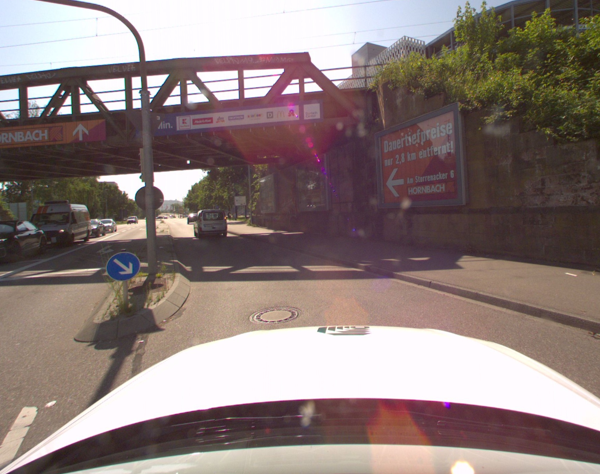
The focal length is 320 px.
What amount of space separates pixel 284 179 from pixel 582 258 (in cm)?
1823

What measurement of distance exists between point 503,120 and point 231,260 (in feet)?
30.3

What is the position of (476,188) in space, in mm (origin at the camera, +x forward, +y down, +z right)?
(8089, -1295, 4858)

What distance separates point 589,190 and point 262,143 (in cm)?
1476

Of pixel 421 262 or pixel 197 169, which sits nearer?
pixel 421 262

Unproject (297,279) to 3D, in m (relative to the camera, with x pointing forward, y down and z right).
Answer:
(7.76, 0.97, 0.00)

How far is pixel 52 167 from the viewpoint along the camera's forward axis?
22139 mm

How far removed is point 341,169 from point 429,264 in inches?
321

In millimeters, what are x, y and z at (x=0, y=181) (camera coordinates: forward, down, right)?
(27917, -4504, -23202)

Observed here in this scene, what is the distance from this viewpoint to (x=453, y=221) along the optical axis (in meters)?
8.84

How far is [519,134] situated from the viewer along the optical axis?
6828 millimetres

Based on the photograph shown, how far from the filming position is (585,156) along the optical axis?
562cm

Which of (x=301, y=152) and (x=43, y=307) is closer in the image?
(x=43, y=307)

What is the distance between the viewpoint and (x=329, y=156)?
15809 millimetres

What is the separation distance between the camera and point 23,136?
1707 centimetres

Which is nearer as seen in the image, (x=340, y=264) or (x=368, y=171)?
(x=340, y=264)

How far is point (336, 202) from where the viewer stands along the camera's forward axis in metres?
15.6

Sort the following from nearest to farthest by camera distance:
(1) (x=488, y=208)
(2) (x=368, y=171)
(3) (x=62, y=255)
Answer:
1. (1) (x=488, y=208)
2. (2) (x=368, y=171)
3. (3) (x=62, y=255)

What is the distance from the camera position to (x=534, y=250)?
22.2 feet

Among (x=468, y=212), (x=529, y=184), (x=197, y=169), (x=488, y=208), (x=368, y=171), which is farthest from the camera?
(x=197, y=169)

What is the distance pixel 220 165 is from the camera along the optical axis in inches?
992

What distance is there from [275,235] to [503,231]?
1458 centimetres

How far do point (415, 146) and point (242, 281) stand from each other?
6.61m
